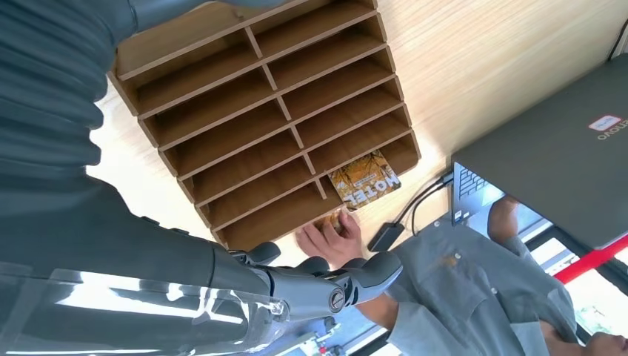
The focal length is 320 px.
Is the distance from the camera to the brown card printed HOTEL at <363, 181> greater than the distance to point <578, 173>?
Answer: no
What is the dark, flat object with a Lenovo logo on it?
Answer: It is a laptop.
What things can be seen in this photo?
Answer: A wooden rack with slots, a printed card, a laptop, black cables, a person in a grey shirt and parts of a dark robot arm are in view.
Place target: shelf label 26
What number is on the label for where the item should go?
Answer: Shelf label 26
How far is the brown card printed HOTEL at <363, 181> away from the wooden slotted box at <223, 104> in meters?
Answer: 0.141
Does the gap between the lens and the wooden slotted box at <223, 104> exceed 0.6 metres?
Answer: no
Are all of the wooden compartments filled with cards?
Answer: No, most of the compartments are empty.
